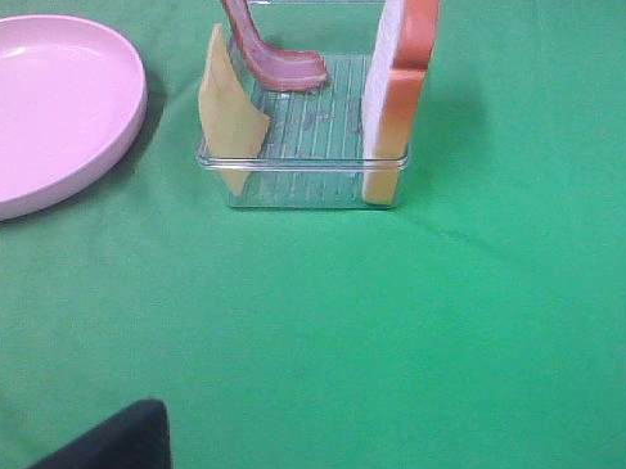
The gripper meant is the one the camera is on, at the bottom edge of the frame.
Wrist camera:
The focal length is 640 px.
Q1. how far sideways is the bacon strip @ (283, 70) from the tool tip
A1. 8.8 cm to the left.

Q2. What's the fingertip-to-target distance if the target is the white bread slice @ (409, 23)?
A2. 27.8 cm.

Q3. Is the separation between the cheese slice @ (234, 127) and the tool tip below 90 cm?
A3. Yes.

